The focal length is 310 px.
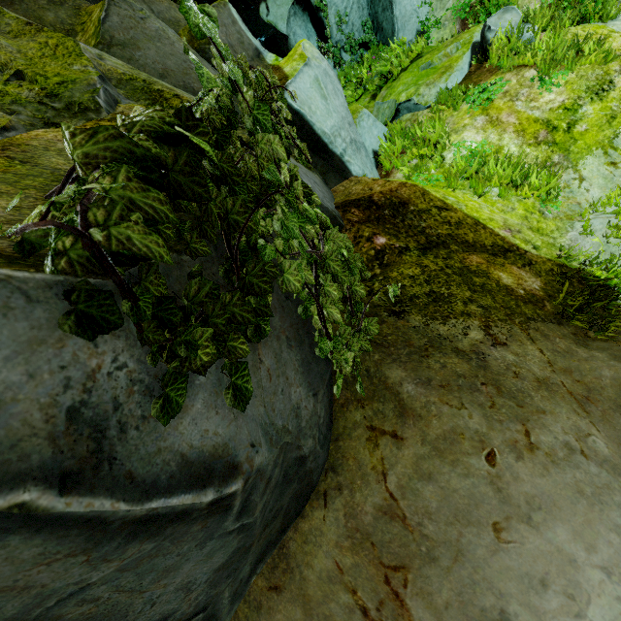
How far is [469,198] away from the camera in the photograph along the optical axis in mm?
4379

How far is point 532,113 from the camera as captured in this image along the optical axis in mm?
5059

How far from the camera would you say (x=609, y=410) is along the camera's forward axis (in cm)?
258

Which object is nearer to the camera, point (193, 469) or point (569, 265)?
point (193, 469)

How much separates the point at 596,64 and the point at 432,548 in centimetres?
722

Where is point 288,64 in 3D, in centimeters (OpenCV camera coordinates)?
(-32, -362, 457)

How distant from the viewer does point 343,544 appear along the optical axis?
1.83 m

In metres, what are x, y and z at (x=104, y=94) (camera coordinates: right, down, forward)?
(-1.46, -1.53, 2.20)

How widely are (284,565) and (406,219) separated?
3266 millimetres

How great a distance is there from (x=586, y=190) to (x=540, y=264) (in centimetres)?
214

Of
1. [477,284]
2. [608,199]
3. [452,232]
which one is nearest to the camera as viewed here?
[477,284]

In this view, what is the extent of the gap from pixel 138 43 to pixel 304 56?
7.37ft

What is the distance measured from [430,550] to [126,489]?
191 cm

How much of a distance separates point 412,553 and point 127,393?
1.96 meters

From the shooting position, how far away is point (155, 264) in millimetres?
953

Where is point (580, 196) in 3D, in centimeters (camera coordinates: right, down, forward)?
(403, -170, 463)

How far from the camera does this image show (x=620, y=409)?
2613mm

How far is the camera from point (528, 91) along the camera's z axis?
205 inches

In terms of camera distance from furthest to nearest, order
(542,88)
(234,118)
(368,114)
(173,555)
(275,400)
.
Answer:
(368,114)
(542,88)
(234,118)
(275,400)
(173,555)

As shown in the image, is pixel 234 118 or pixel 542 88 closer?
pixel 234 118

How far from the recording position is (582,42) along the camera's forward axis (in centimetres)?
515

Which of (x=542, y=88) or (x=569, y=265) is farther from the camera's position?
(x=542, y=88)

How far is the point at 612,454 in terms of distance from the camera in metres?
2.31
